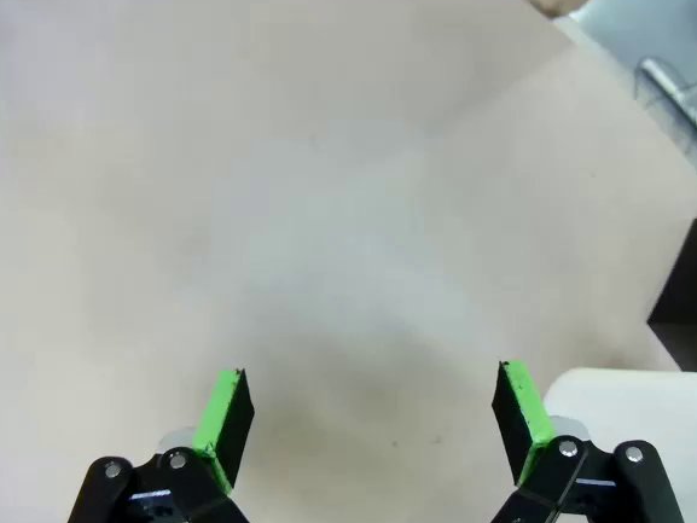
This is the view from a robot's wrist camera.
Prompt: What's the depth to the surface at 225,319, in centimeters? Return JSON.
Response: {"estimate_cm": 23.9}

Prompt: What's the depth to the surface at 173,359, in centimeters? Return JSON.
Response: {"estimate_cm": 23.3}

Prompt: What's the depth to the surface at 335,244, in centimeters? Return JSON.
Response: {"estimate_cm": 25.0}

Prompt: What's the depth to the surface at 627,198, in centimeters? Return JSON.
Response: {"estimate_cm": 27.8}

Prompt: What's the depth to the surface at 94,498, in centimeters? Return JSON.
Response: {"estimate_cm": 7.9}

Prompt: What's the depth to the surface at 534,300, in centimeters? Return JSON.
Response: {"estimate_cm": 26.1}

